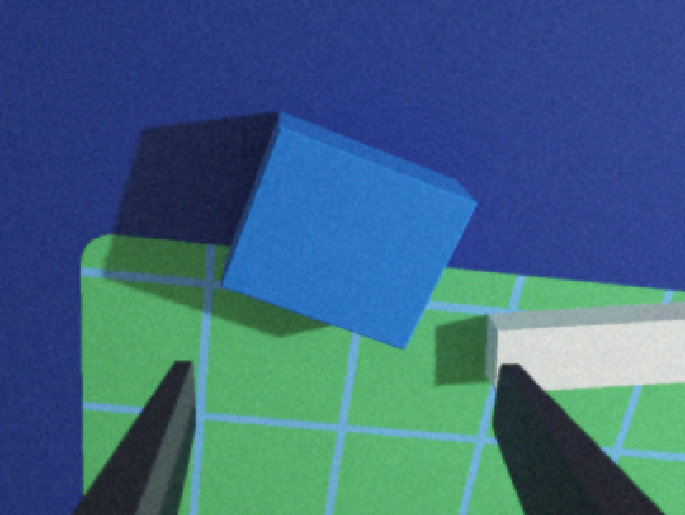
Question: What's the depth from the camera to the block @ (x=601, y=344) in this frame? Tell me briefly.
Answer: Its depth is about 9.6 inches.

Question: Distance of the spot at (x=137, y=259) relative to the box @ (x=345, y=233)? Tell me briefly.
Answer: approx 3.1 inches

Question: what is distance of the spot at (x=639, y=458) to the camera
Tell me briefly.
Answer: It's roughly 11.0 inches from the lens.

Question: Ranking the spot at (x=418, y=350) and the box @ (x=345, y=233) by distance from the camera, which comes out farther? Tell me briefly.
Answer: Farther: the spot at (x=418, y=350)

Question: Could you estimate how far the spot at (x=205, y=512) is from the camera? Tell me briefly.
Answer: Approximately 10.8 inches.

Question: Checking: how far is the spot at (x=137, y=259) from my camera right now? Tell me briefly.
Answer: 9.3 inches from the camera.

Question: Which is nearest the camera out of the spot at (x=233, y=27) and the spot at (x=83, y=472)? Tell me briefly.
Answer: The spot at (x=233, y=27), it seems.

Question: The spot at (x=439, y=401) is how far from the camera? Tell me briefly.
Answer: The spot at (x=439, y=401) sits about 10.4 inches away.

